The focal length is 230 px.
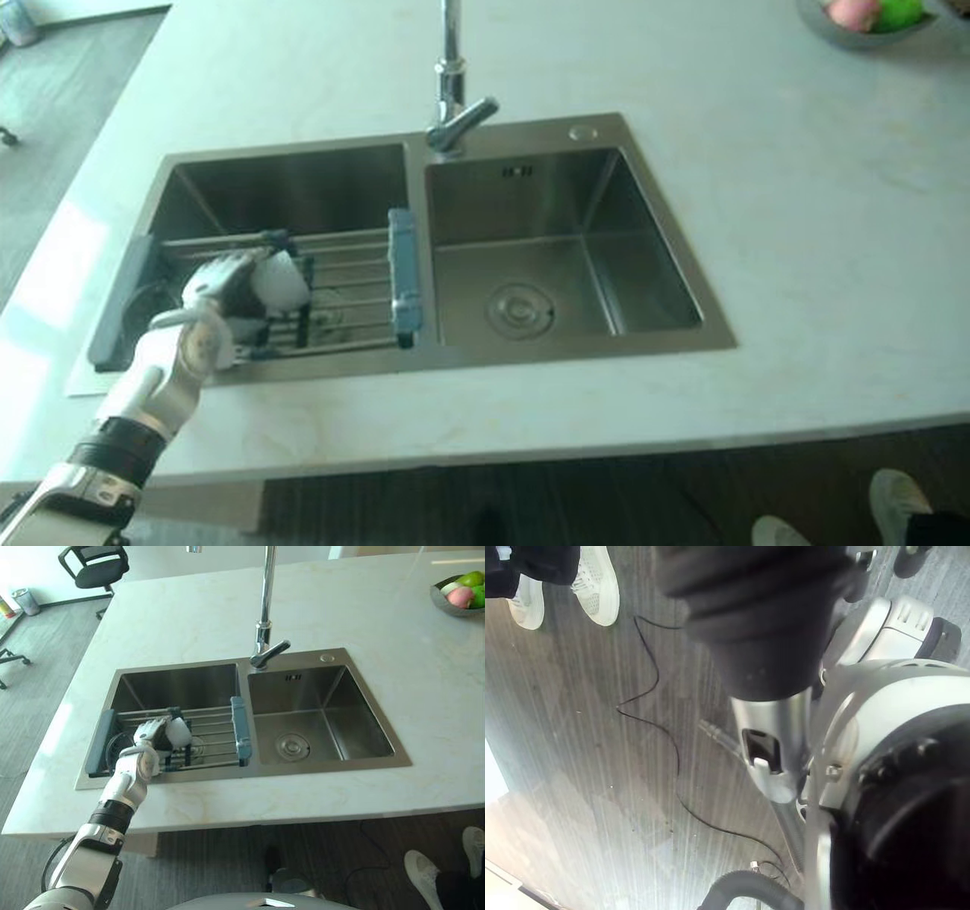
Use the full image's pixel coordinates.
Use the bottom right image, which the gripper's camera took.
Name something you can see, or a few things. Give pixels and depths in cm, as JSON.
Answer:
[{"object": "grey wood-grain floor", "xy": [576, 735], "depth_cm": 87.2}]

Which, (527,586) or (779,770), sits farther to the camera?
(527,586)

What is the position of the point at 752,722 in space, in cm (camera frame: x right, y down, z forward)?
(1.4, -0.6, 10.1)

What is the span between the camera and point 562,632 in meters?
0.715

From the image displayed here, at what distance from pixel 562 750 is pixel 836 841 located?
107.8 centimetres

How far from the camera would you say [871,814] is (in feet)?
0.297

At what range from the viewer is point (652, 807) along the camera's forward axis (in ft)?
3.032

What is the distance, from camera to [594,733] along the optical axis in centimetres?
84.8

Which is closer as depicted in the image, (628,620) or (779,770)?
(779,770)

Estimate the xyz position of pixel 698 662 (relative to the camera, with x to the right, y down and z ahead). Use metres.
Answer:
(-0.066, -0.208, 0.640)

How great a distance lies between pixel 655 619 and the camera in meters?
0.620

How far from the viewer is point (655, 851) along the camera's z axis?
100.7cm

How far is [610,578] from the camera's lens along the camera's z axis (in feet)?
1.847

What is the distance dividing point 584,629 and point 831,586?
2.668ft

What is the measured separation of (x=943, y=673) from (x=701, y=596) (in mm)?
145

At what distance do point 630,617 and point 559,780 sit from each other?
77.0cm

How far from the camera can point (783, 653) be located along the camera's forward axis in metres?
0.095

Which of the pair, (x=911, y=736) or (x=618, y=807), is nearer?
(x=911, y=736)
